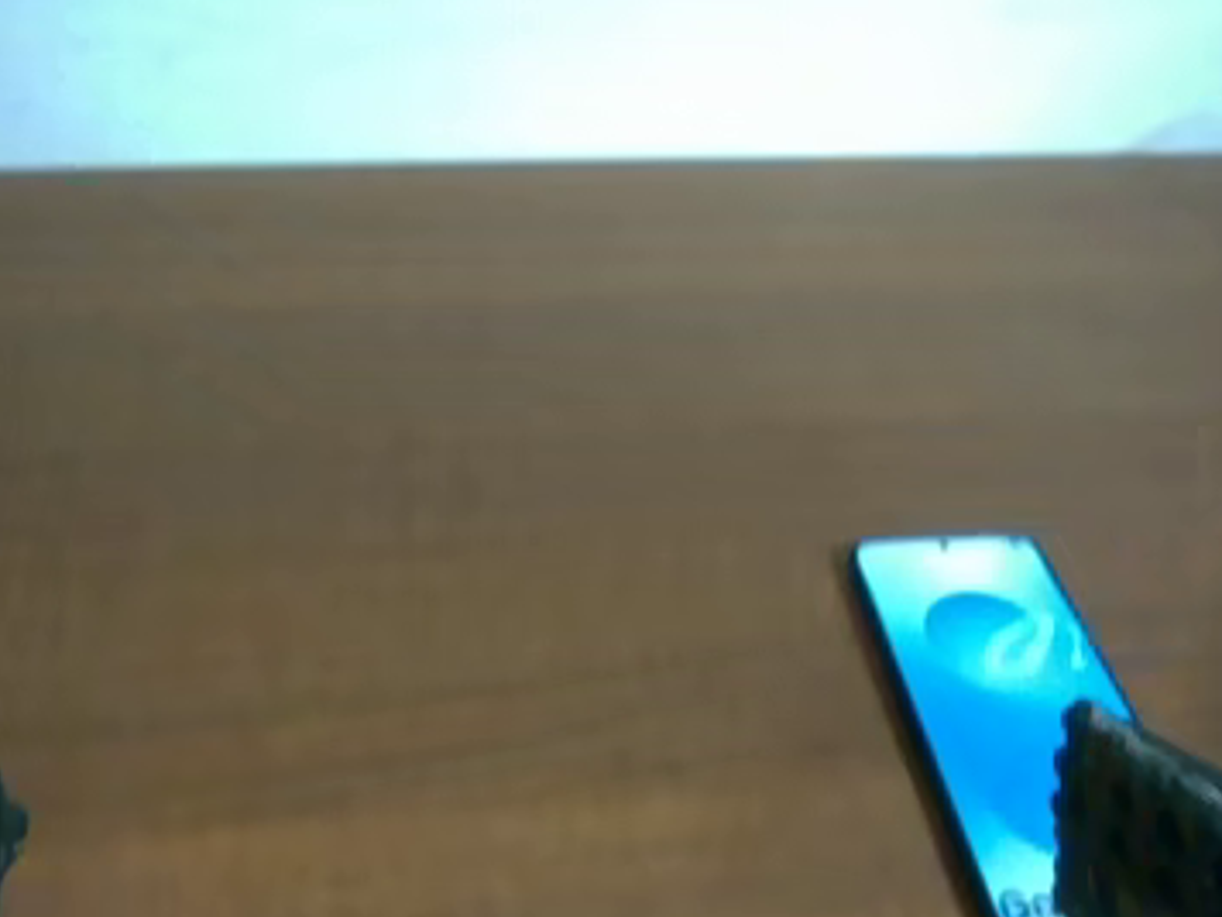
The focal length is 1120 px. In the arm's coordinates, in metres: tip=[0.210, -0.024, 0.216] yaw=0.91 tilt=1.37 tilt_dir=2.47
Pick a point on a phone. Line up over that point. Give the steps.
Phone: pixel (986, 640)
Spot straight below the gripper: below the image
Error right in the image ≈ 0.173 m
Error up in the image ≈ 0.203 m
Image right, in the arm's axes = (cos(yaw), sin(yaw)) = (cos(0.91), sin(0.91)) = (0.614, 0.790)
Image up, in the arm's axes = (-sin(yaw), cos(yaw)) = (-0.790, 0.614)
Move = error right × image right + error up × image up = 0.173 × (0.614, 0.790) + 0.203 × (-0.790, 0.614) = (-0.054, 0.261) m
Goal = tip + move = (0.210, -0.024) + (-0.054, 0.261) = (0.156, 0.237) m
Distance to move = √((-0.054)² + 0.261²) = 0.267 m
Lined up to begin with (within 0.02 m)? 0.267 ≥ 0.02, so no
